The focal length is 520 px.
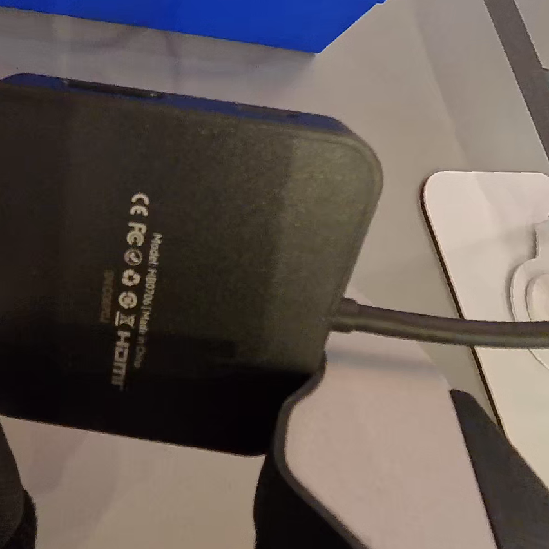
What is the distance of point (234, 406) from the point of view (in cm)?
9.2

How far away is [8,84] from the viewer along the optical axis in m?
0.066

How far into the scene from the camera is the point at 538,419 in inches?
14.90

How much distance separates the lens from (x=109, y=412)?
0.089 m

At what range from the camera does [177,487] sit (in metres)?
0.225

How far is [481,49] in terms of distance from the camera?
1.689 ft

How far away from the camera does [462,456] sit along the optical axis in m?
0.083

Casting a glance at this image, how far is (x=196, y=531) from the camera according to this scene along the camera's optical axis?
0.224 meters

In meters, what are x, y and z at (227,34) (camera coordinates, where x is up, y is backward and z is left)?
(0.148, -0.333, 0.033)

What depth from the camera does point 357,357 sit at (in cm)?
9.9
